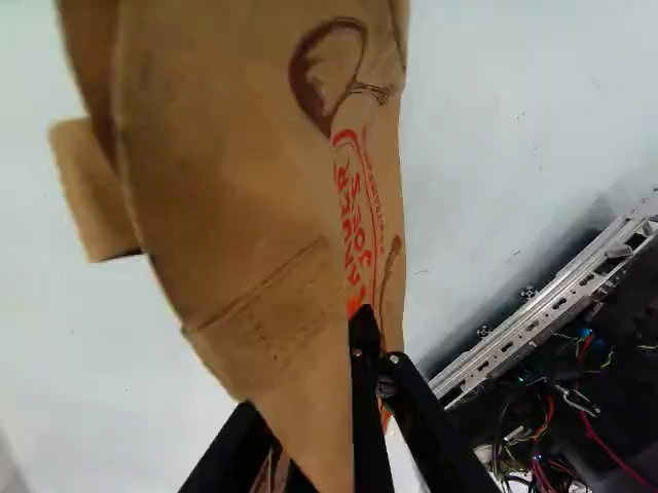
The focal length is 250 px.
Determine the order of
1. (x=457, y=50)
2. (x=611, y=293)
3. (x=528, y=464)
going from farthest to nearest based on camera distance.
(x=528, y=464), (x=611, y=293), (x=457, y=50)

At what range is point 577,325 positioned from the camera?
375 millimetres

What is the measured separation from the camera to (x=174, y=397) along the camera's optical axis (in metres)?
0.49

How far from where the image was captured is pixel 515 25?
298mm

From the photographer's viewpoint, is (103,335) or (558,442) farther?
(103,335)

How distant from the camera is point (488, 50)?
12.10 inches

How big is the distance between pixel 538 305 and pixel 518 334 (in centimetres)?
5.5

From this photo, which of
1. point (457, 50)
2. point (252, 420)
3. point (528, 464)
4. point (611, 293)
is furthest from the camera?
point (528, 464)

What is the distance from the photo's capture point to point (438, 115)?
13.09 inches

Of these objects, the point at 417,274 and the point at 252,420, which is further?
the point at 417,274

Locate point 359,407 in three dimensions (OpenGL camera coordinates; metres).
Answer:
(0.009, -0.063, -0.101)

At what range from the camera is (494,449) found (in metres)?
0.38

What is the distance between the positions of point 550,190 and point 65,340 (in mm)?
854

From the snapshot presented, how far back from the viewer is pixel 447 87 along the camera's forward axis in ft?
1.05

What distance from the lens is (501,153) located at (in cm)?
35.8

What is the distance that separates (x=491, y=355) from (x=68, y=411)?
83.0cm

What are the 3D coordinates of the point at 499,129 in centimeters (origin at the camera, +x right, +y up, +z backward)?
(22.9, 17.9, -34.5)

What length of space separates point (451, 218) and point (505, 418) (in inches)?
12.81

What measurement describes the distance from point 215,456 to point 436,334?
0.47m

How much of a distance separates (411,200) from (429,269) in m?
0.13

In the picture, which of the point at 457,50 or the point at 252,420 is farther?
the point at 457,50

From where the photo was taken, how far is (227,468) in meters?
0.08

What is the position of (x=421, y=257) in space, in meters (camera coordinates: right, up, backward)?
(0.140, -0.003, -0.415)
